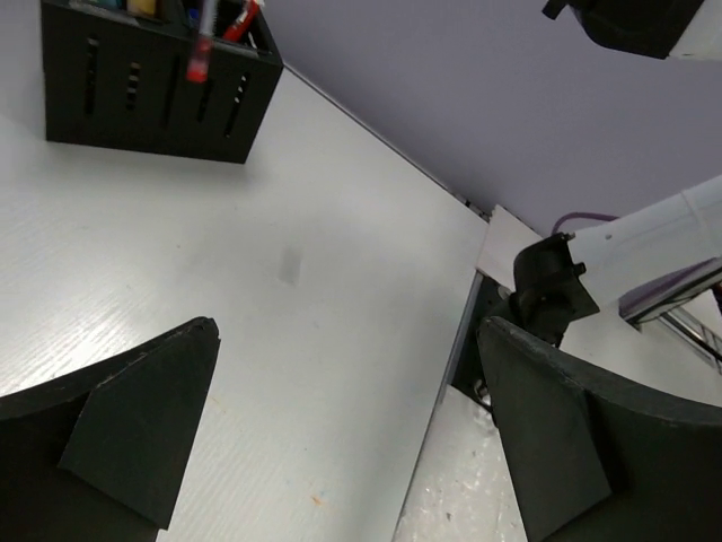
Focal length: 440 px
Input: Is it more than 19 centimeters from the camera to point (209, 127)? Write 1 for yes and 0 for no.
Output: 1
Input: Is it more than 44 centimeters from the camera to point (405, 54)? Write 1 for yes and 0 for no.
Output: 1
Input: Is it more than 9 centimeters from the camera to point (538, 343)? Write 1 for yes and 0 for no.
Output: 1
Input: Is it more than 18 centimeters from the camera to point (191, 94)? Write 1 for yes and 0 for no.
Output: 1
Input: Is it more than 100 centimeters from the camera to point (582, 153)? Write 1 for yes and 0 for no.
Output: 0
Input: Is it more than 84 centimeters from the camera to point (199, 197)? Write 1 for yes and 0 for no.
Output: 0
